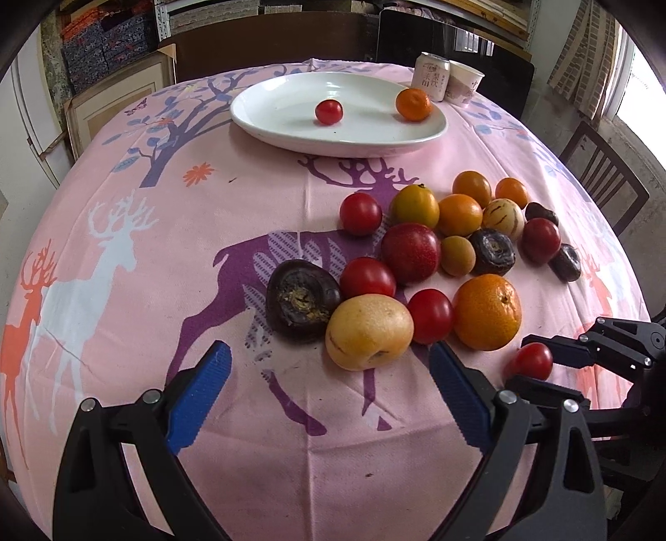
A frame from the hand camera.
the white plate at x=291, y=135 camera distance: 18.4 cm
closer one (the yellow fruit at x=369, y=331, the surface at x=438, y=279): the yellow fruit at x=369, y=331
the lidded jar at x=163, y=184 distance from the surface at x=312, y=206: not found
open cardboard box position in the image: no open cardboard box visible
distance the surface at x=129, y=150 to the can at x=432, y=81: 49.1 cm
